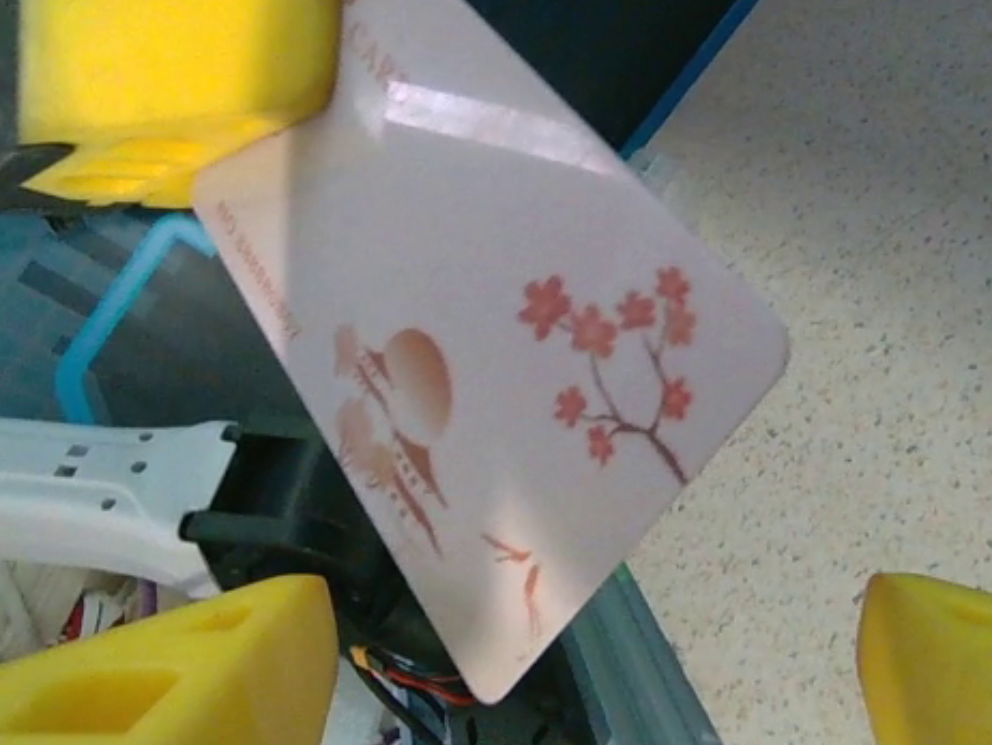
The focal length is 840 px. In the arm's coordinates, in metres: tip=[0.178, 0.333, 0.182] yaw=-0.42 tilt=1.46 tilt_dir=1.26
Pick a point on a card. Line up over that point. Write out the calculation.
Card: pixel (494, 361)
Where the gripper would land: (595, 619)
Error right in the picture ≈ 0.016 m, ignoring height (the point only appears left of the landing spot because of the viewpoint)
Error up in the picture ≈ 0.007 m
Picture right, in the arm's axes = (cos(yaw), sin(yaw)) = (cos(-0.42), sin(-0.42)) = (0.913, -0.408)
Picture up, in the arm's axes = (-sin(yaw), cos(yaw)) = (0.408, 0.913)
Move = error right × picture right + error up × picture up = 0.016 × (0.913, -0.408) + 0.007 × (0.408, 0.913) = (0.017, 0.000) m
New position = tip + move = (0.178, 0.333) + (0.017, 0.000) = (0.195, 0.333) m
Distance to move = √(0.017² + 0.000²) = 0.017 m
Lined up before the move (within 0.02 m)? 0.017 < 0.02, so yes
